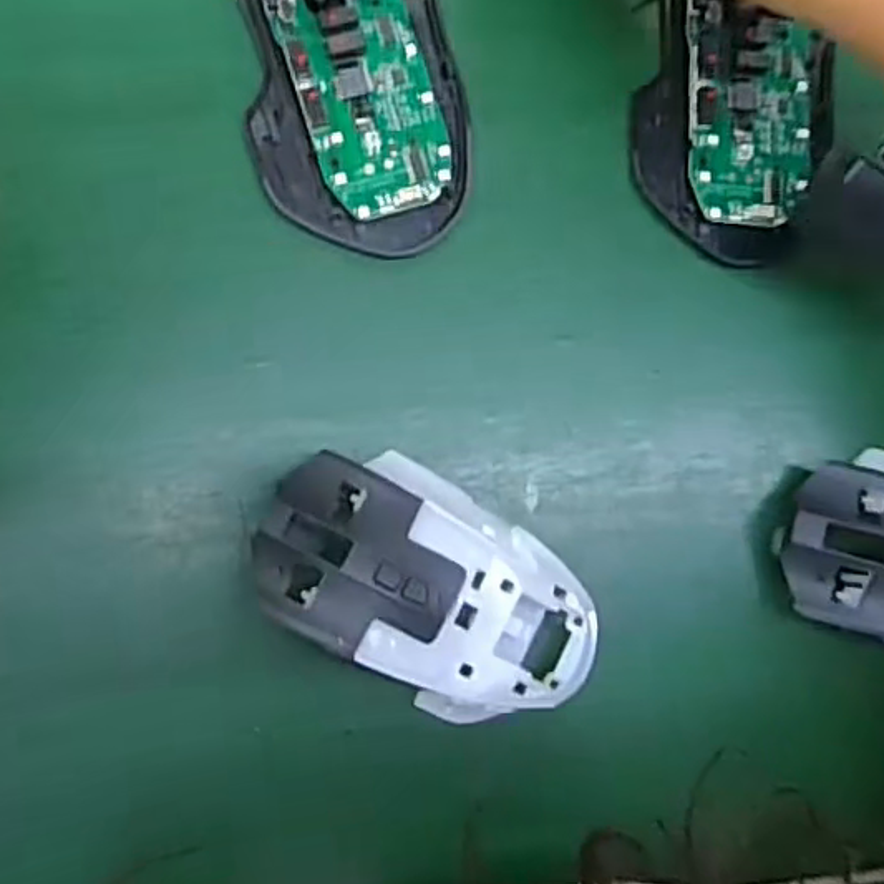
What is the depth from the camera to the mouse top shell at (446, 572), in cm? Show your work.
Edges: (271, 494), (584, 684)
Actual span across the view ≈ 11.6 cm
Span in pixels = √((584 − 271)² + (684 − 494)²) = 366 px
Focal length ≈ 920 px
Distance from the camera = focal length × actual span / span in pixels = 920 × 11.6 / 366 = 29.2 cm
